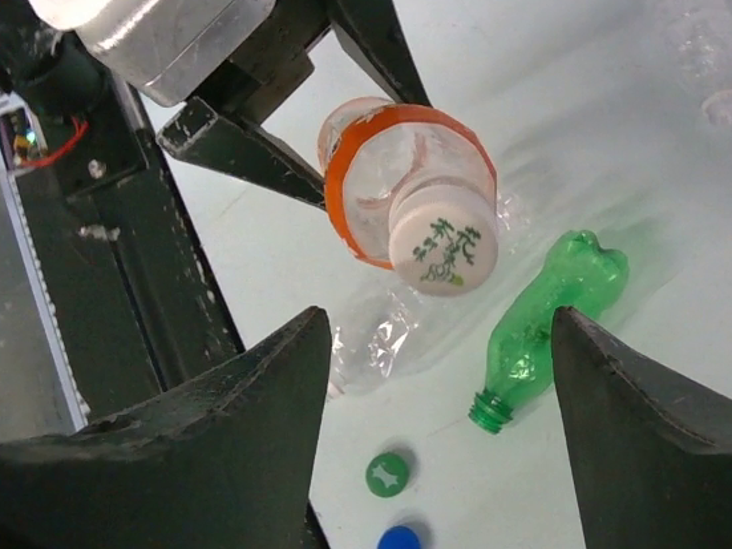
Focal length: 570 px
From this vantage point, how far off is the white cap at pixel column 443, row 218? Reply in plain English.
About 15.2 centimeters from the camera.
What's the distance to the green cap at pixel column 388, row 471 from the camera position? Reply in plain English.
40.4 centimeters from the camera.
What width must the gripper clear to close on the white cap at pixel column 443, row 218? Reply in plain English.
Something like 2.9 centimeters.
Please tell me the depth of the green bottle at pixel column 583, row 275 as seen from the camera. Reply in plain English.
It's about 40.4 centimeters away.
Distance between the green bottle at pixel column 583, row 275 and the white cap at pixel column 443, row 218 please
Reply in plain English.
Close to 27.2 centimeters.
